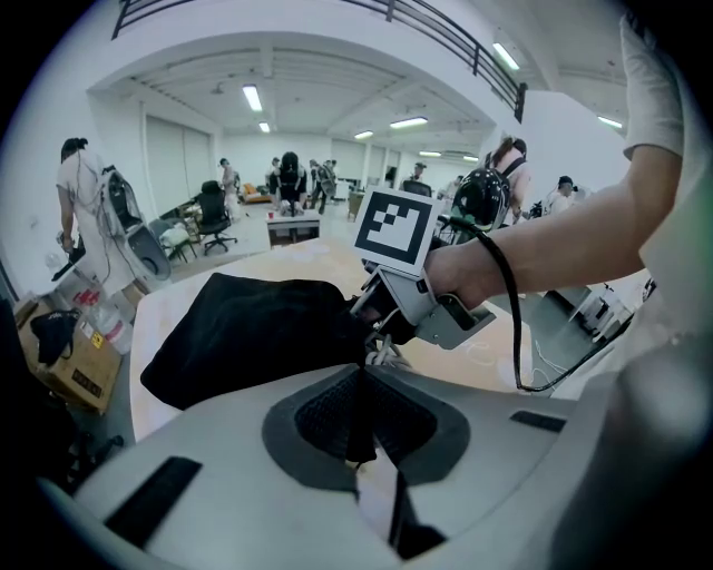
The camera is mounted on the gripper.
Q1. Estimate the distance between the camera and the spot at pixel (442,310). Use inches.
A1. 5.5

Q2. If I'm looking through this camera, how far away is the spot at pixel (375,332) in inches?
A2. 6.2

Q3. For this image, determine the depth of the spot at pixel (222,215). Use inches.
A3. 94.1

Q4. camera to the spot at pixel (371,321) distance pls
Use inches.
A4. 6.2

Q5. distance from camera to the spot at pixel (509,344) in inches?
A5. 11.4

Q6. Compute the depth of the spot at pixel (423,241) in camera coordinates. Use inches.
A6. 4.8

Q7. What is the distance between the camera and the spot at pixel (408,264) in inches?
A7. 4.9

